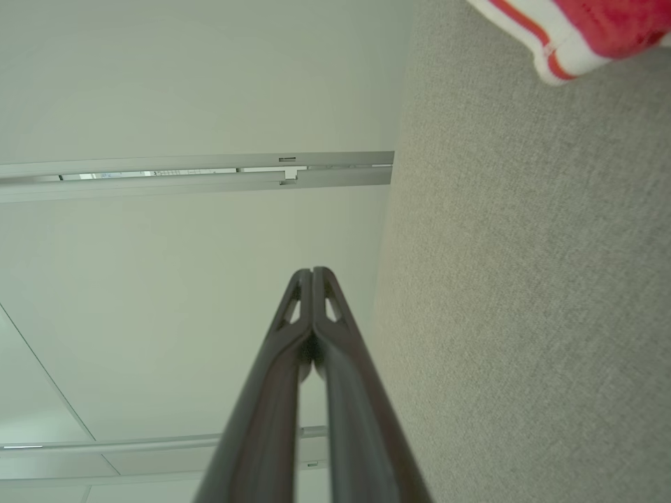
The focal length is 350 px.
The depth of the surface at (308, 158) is 0.66 m.
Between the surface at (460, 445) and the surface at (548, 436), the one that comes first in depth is the surface at (548, 436).
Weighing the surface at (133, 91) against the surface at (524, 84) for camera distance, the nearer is the surface at (524, 84).
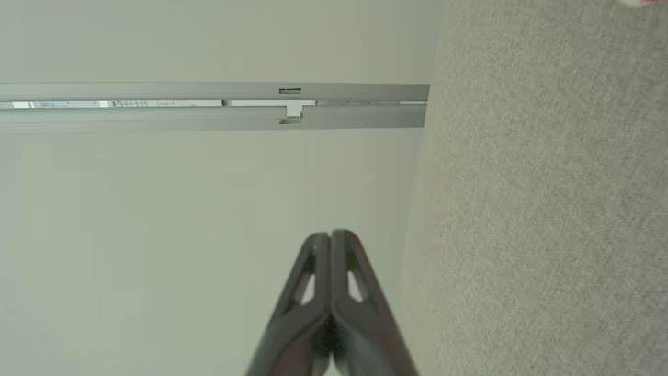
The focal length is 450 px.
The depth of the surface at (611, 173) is 0.17 m.
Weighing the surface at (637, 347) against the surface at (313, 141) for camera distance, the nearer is the surface at (637, 347).
